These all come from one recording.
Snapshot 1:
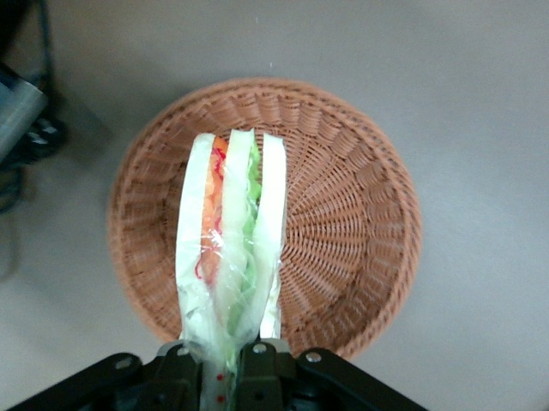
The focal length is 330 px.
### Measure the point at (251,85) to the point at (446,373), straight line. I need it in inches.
About 15.0 in, straight-line.

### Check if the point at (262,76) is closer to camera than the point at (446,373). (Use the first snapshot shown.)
yep

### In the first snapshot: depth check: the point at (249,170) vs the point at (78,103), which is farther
The point at (78,103) is the farther one.

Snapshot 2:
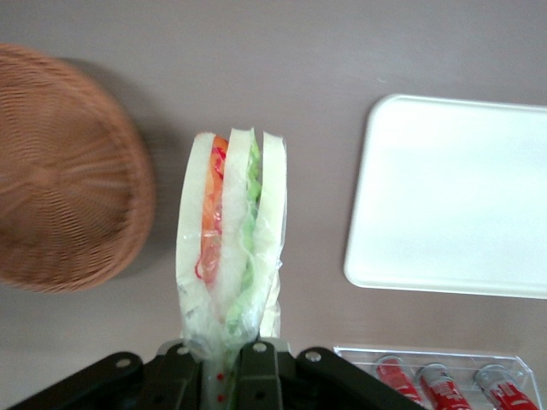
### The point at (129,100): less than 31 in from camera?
yep

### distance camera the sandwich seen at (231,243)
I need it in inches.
5.4 in.

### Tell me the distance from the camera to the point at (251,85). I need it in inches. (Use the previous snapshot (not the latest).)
11.1 in, roughly.

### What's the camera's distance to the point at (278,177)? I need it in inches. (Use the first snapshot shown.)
It's about 6.0 in away.

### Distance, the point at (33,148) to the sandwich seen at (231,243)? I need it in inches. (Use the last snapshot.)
I get 15.6 in.

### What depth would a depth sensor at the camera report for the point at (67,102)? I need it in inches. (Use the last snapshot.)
It's 15.2 in away.

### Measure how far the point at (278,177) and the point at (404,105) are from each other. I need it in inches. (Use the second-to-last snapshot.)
Around 9.2 in, point to point.

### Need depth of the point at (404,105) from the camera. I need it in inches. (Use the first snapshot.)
Depth: 12.9 in.

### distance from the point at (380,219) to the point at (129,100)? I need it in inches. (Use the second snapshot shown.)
Roughly 14.0 in in a straight line.

